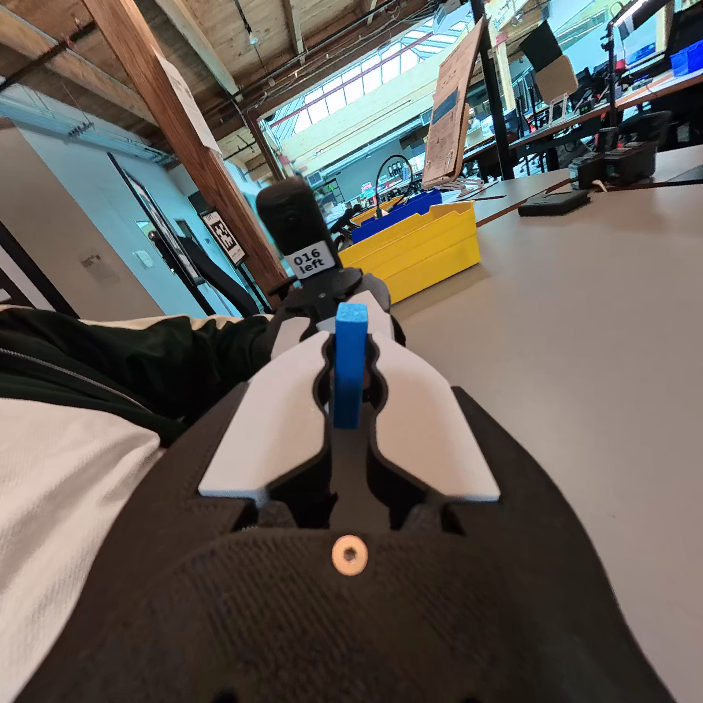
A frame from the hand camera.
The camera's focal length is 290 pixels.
Question: What's nearer the camera in this picture, pixel (113, 229) or pixel (317, 286)?
Answer: pixel (317, 286)

Question: How far does the camera sit from pixel (599, 309) (mm)? Leave out the unit.
Answer: 287

Question: From where this photo was taken, how far away is pixel (479, 126) (mm)? Leave out the unit.
Answer: 4766

